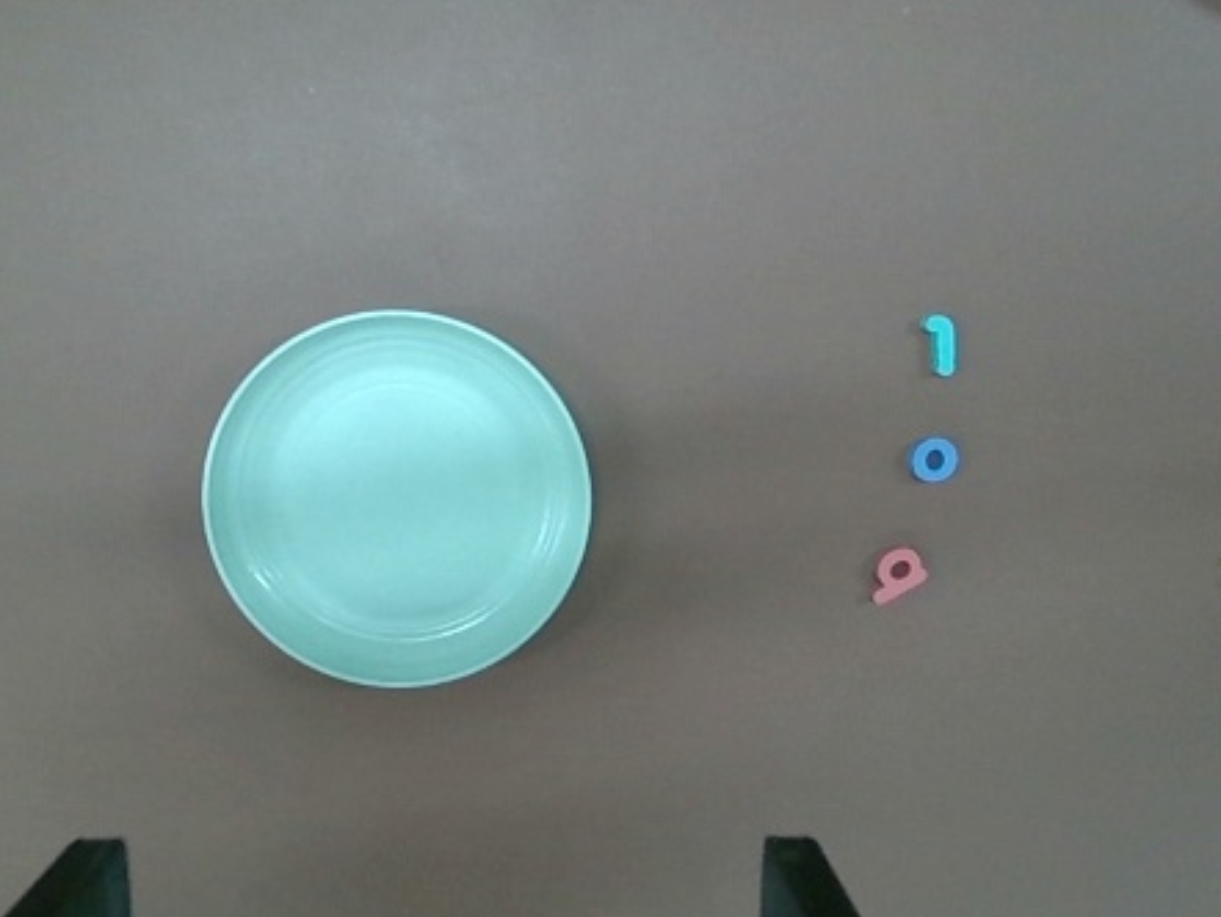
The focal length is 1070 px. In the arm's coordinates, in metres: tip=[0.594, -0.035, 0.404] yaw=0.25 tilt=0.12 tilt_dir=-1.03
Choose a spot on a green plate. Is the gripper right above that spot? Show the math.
Green plate: at (393, 487)
Where the gripper would land: (468, 419)
Error right in the picture: about -0.041 m
Error up in the picture: about -0.036 m
Picture right, in the arm's axes = (cos(yaw), sin(yaw)) = (cos(0.25), sin(0.25)) = (0.969, 0.247)
Picture up, in the arm's axes = (-sin(yaw), cos(yaw)) = (-0.247, 0.969)
Move = error right * picture right + error up * picture up = -0.041 * (0.969, 0.247) + (-0.036) * (-0.247, 0.969) = (-0.031, -0.045) m
Goal = tip + move = (0.594, -0.035) + (-0.031, -0.045) = (0.563, -0.080) m
Distance to move = sqrt((-0.031)^2 + (-0.045)^2) = 0.055 m
Lined up (within 0.02 m)? 0.055 >= 0.02, so no
